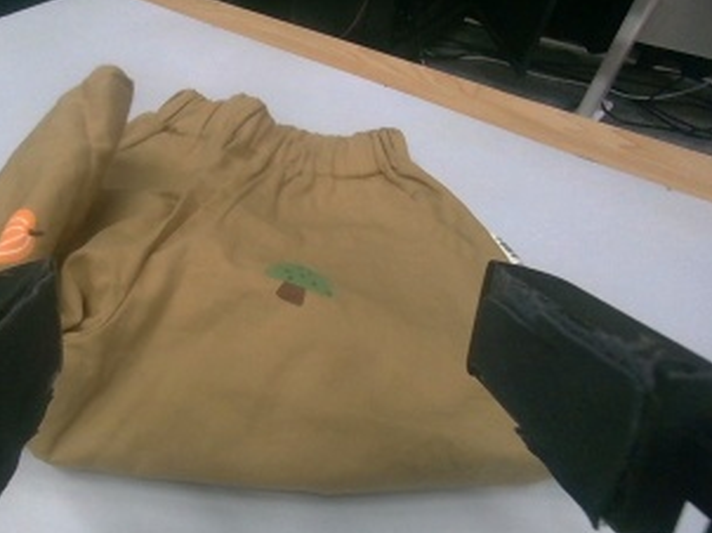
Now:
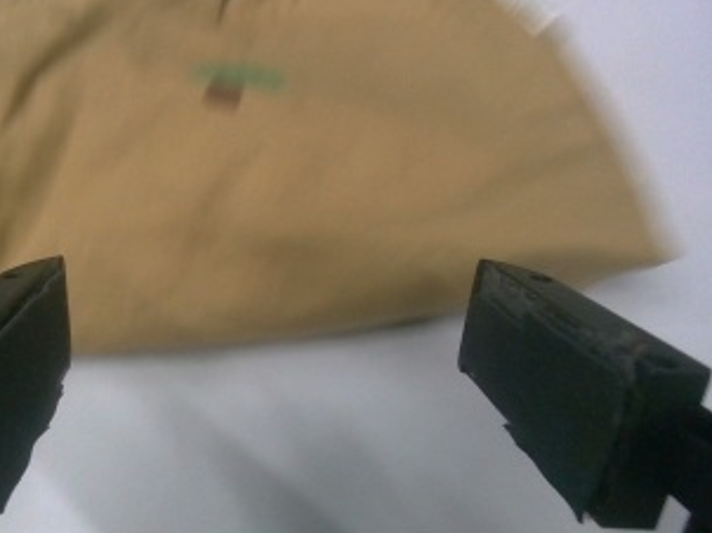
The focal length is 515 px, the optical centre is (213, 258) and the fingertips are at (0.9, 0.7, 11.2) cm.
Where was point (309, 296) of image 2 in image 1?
[340, 462]
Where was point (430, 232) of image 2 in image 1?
[432, 422]
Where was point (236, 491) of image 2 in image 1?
out of view
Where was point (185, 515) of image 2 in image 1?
out of view
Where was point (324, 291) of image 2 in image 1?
[353, 459]
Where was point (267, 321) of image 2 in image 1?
[306, 480]
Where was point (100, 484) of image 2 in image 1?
out of view
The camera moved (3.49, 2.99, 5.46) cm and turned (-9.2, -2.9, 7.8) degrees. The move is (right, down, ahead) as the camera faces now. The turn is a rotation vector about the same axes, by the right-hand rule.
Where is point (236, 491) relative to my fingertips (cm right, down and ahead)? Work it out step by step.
Match in image 1: out of view, so can't triangulate
Depth by eye ≈ 12.4 cm
Right of the camera = (x − centre x) × depth ÷ focal length = (236 − 213) × 12.4 ÷ 515 = 0.6 cm
Down from the camera = (y − centre y) × depth ÷ focal length = (491 − 258) × 12.4 ÷ 515 = 5.6 cm
From the fingertips = (right, down, depth) − fingertips = (0.6, 5.6, 12.4) − (0.9, 0.7, 11.2) = (-0.3, 4.9, 1.2) cm
Would the fingertips close on that exact spot? no
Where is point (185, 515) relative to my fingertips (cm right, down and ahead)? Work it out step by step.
Match in image 1: out of view, so can't triangulate
Depth by eye ≈ 12.3 cm
Right of the camera = (x − centre x) × depth ÷ focal length = (185 − 213) × 12.3 ÷ 515 = -0.7 cm
Down from the camera = (y − centre y) × depth ÷ focal length = (515 − 258) × 12.3 ÷ 515 = 6.1 cm
From the fingertips = (right, down, depth) − fingertips = (-0.7, 6.1, 12.3) − (0.9, 0.7, 11.2) = (-1.6, 5.4, 1.1) cm
Would the fingertips close on that exact spot? no
